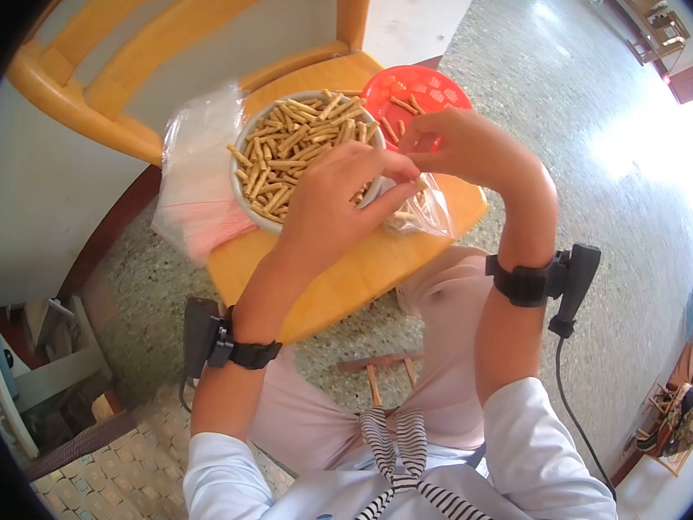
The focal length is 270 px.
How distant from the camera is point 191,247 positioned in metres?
0.338

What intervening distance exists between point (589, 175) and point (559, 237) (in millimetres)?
396

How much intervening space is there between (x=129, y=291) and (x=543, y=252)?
118.3cm

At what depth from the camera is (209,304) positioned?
0.200 metres

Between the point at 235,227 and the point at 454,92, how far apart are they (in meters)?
0.373

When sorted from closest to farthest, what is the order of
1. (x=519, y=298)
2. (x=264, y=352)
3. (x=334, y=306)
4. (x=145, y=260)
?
(x=519, y=298)
(x=264, y=352)
(x=334, y=306)
(x=145, y=260)

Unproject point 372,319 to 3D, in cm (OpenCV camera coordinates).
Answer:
(7.7, 17.8, 78.7)

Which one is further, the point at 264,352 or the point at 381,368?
the point at 381,368

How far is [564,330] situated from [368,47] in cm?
61.7

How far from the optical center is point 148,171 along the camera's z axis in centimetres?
65.4

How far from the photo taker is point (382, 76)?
31.1 centimetres

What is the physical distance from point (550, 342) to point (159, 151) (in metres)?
1.296

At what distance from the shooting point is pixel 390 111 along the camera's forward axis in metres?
0.355

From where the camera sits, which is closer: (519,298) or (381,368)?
(519,298)

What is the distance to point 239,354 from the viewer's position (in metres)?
0.212

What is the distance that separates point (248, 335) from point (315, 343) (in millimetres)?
608

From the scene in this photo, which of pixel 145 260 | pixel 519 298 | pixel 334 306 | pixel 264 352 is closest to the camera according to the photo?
pixel 519 298

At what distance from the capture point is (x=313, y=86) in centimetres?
36.1

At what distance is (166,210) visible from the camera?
33.0 centimetres

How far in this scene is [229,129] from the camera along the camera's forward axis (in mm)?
333

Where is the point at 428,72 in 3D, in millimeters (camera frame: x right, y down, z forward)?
(117, -282, 313)

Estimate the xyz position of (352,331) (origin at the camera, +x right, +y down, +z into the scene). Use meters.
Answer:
(0.016, 0.217, 0.792)

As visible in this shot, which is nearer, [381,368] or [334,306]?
[334,306]
